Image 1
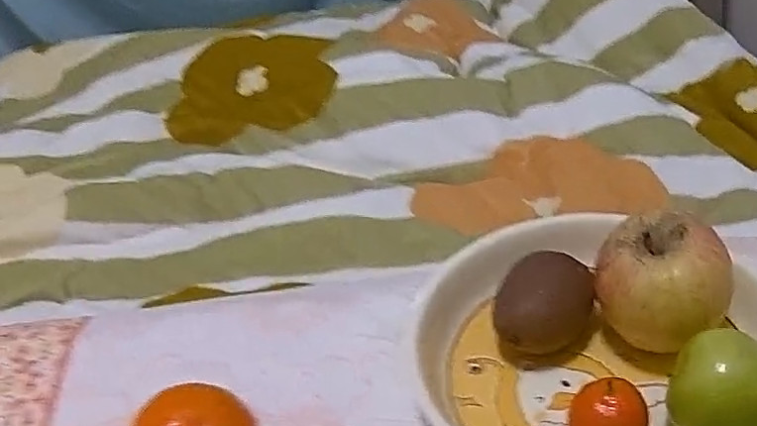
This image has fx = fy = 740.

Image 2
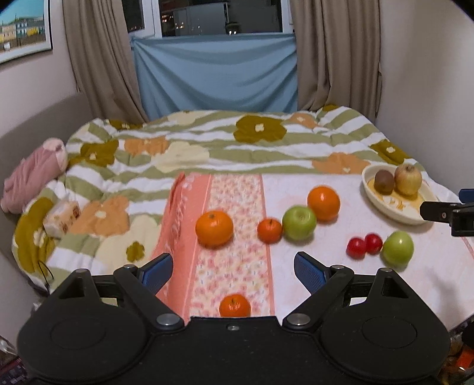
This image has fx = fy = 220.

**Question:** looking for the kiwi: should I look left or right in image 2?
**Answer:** right

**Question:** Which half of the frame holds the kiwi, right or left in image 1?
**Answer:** right

